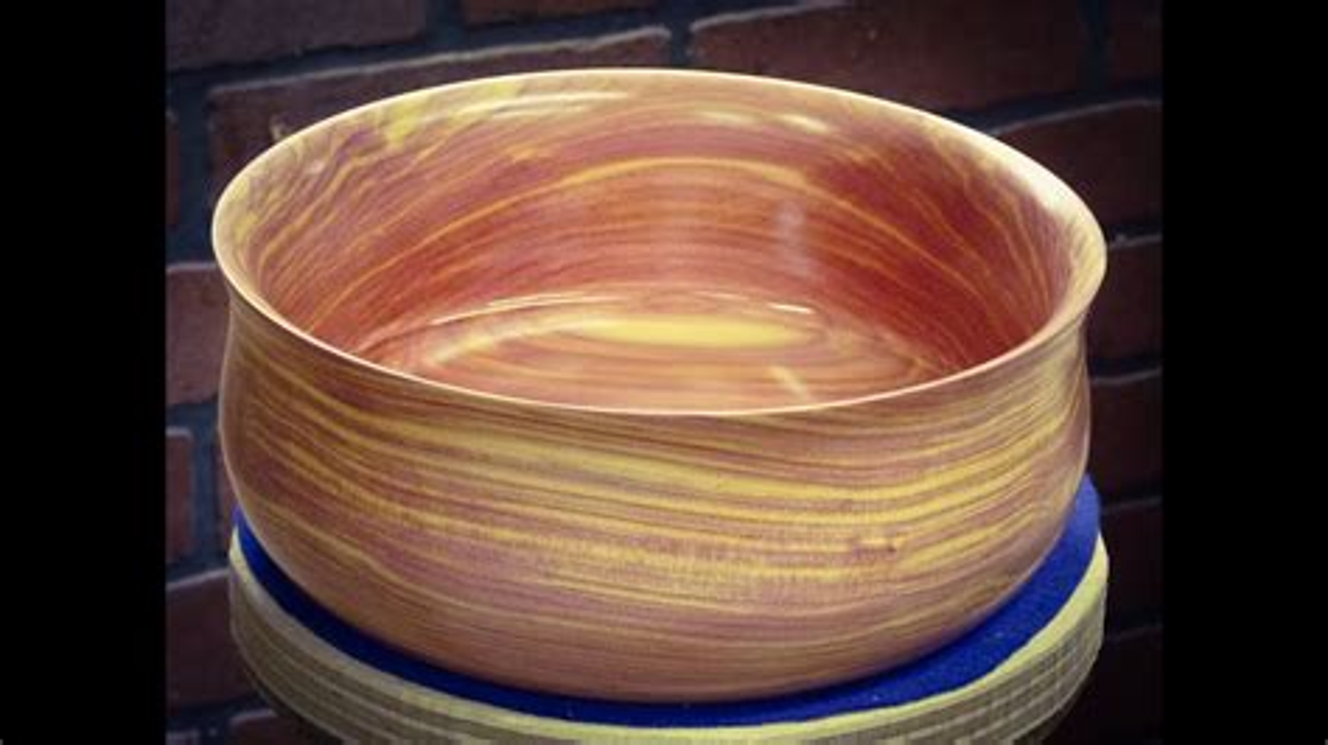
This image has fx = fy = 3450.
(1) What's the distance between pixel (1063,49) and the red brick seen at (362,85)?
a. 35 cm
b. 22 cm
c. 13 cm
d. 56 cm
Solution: a
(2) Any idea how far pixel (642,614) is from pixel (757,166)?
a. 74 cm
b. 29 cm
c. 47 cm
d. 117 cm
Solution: b
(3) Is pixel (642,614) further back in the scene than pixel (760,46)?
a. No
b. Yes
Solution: a
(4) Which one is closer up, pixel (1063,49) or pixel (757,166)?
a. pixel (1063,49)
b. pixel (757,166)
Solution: b
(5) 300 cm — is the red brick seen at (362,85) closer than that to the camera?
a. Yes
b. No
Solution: a
